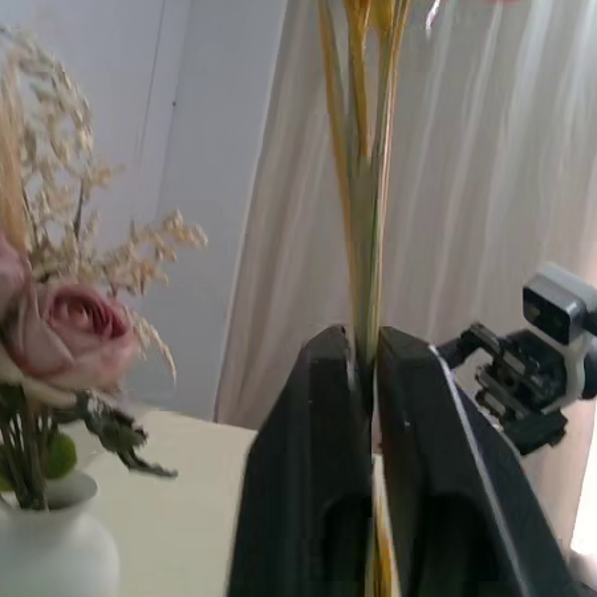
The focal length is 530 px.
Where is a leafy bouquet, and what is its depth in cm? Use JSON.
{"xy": [11, 338], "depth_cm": 19.3}
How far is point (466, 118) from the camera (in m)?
1.239
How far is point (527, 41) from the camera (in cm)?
121.5
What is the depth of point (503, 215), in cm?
128.3
